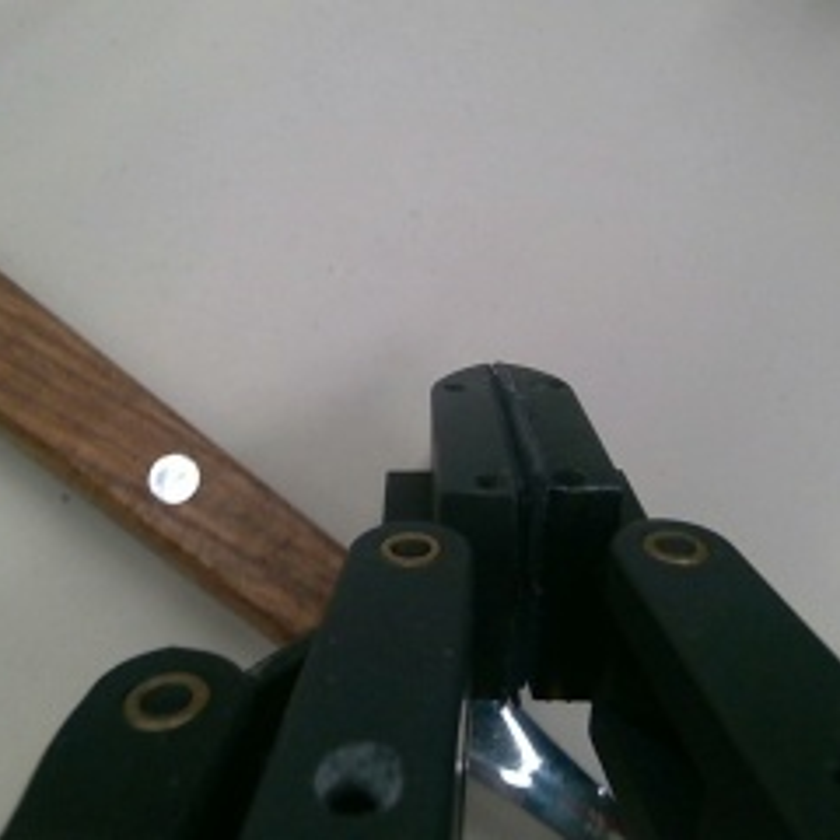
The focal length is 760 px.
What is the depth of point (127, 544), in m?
0.101
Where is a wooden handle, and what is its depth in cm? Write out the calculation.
Position in the image: (26, 369)
Endpoints: (18, 440), (89, 345)
Apparent size = √((89 − 18)² + (440 − 345)²) = 119 px
Real size ≈ 1.5 cm
Distance from the camera = focal length × real size / apparent size = 760 × 1.5 / 119 = 9.6 cm
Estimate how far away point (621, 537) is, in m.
0.075
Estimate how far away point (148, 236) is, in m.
0.116
